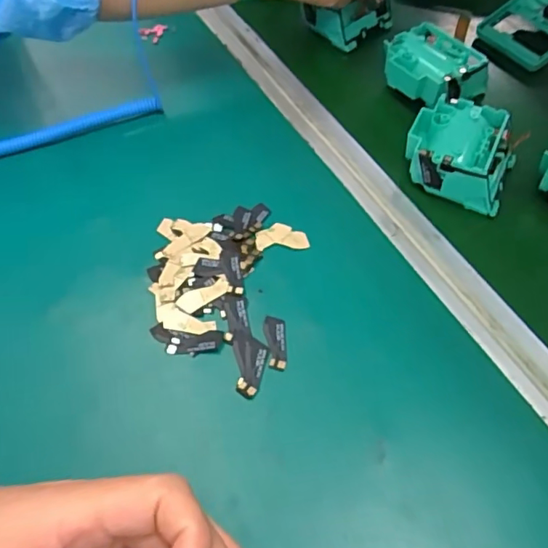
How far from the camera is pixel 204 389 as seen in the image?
0.323m

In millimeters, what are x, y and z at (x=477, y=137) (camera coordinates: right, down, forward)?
(156, -105, 405)

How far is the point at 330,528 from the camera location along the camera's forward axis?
0.277m

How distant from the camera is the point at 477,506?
0.923 feet

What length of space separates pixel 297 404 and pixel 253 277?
95mm

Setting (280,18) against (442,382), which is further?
(280,18)

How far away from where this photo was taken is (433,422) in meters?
0.306

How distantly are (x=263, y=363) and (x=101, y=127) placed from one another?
266 mm

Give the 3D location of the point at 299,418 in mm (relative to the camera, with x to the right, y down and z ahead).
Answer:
(15, 85, 311)

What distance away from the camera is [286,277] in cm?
36.7

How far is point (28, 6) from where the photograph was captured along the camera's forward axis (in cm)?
37.1

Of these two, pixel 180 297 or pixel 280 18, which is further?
pixel 280 18

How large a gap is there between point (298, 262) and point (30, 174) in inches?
9.41

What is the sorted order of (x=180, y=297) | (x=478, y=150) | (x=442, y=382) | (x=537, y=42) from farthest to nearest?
1. (x=537, y=42)
2. (x=478, y=150)
3. (x=180, y=297)
4. (x=442, y=382)

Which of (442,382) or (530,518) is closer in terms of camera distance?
(530,518)

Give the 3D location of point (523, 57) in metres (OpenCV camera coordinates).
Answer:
(0.239, -0.207, 0.507)

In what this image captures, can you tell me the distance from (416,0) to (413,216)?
354 millimetres

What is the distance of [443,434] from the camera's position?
303 millimetres

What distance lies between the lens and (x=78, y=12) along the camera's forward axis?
1.302 ft

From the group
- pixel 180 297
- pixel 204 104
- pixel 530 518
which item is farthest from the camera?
pixel 204 104

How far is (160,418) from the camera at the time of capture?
315mm

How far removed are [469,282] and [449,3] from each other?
0.424m

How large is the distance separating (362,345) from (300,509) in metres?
0.104
